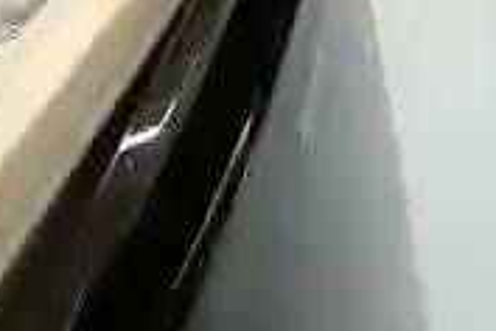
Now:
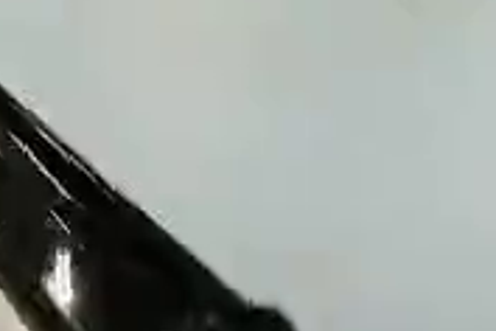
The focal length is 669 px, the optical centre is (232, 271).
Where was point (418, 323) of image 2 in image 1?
out of view
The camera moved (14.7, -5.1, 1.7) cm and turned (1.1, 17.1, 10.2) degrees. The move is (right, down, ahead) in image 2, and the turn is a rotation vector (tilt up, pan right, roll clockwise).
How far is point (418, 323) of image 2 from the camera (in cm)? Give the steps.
Same point in image 1: out of view, so can't triangulate
Depth by eye ≈ 104.3 cm
